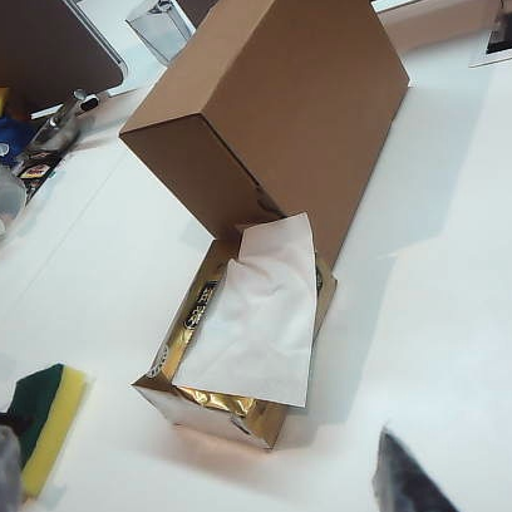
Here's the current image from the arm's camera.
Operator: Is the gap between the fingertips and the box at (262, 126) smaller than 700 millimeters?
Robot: yes
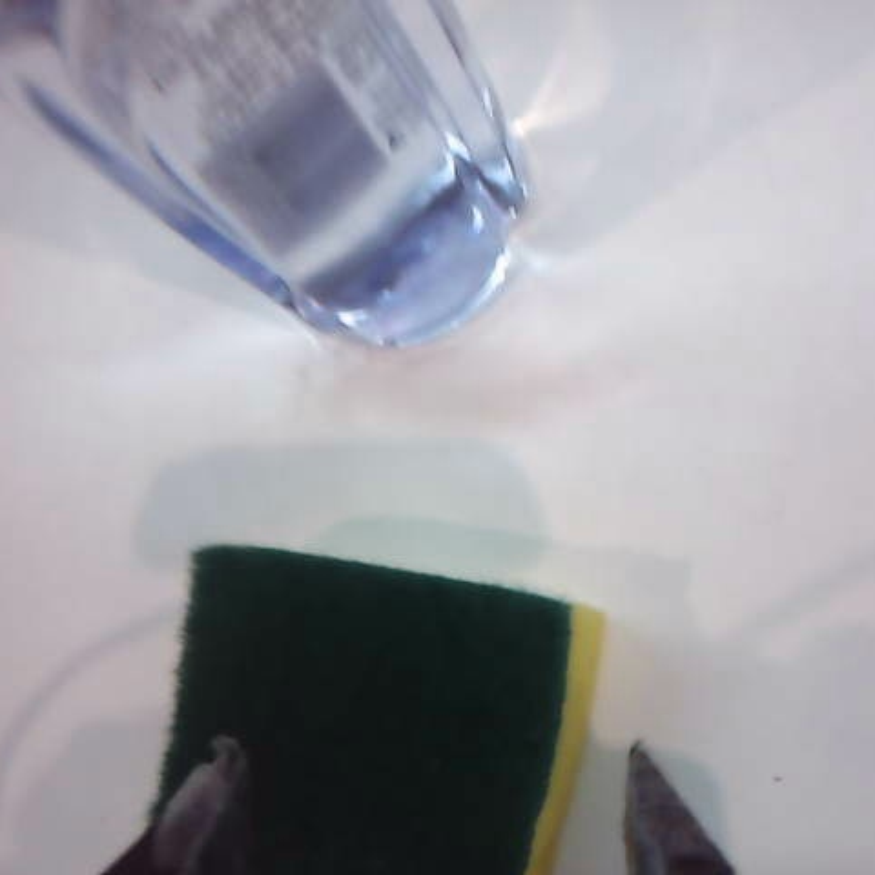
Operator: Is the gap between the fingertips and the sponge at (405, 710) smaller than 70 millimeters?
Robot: yes
